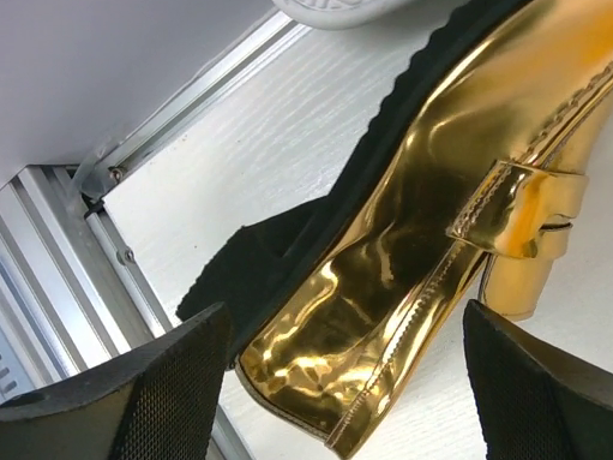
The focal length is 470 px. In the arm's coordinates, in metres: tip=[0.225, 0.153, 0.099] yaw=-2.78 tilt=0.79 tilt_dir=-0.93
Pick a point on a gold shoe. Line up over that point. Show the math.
Gold shoe: at (436, 239)
Where the gripper would land: (363, 293)
Offset right in the image: about 0.027 m
Offset up in the image: about 0.022 m
Image right, in the arm's axes = (cos(yaw), sin(yaw)) = (cos(-2.78), sin(-2.78)) = (-0.935, -0.354)
Image up, in the arm's axes = (-sin(yaw), cos(yaw)) = (0.354, -0.935)
Move = offset right * image right + offset up * image up = 0.027 * (-0.935, -0.354) + 0.022 * (0.354, -0.935) = (-0.017, -0.030) m
Target = tip + move = (0.225, 0.153) + (-0.017, -0.030) = (0.208, 0.123) m
Distance to move = sqrt((-0.017)^2 + (-0.030)^2) = 0.034 m
Lined up before the move (within 0.02 m)? 0.034 >= 0.02, so no
